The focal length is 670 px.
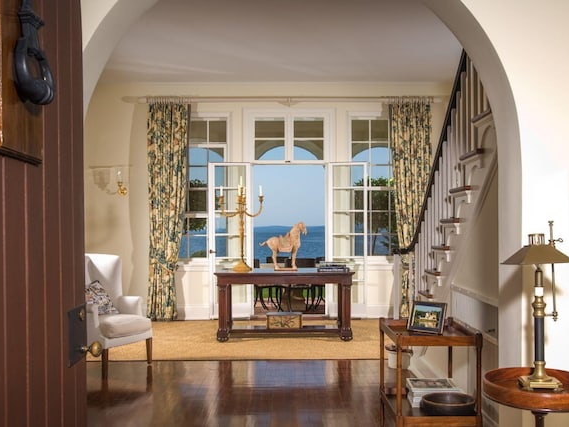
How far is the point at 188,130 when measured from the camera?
881cm

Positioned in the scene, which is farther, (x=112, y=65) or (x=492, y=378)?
(x=112, y=65)

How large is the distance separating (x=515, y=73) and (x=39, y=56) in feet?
6.43

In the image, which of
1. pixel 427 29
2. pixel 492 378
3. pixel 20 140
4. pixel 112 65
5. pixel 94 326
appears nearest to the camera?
pixel 20 140

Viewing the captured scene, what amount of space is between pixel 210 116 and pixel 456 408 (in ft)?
19.9

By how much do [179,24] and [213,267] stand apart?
3457 millimetres

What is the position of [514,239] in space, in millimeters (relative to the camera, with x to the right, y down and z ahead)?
(977, 110, 2826)

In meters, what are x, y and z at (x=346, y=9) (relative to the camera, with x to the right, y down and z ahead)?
(0.55, -1.81, 5.91)

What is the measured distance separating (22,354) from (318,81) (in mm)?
7590

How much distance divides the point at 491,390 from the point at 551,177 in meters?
0.92

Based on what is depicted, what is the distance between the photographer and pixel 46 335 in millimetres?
1739

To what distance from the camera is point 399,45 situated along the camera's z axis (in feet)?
23.2

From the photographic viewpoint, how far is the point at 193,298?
889 centimetres

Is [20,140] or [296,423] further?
[296,423]

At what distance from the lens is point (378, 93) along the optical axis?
8.89 metres

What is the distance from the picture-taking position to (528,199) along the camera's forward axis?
276 centimetres

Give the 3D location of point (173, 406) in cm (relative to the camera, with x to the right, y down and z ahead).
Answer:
(-80, 139, 480)

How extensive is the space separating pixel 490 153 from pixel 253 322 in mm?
5412

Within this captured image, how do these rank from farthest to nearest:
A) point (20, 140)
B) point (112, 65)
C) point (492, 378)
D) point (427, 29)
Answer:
point (112, 65), point (427, 29), point (492, 378), point (20, 140)

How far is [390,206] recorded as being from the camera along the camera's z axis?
29.4ft

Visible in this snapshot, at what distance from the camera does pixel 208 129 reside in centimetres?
895

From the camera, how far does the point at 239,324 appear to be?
27.7 ft

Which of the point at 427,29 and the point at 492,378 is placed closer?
the point at 492,378
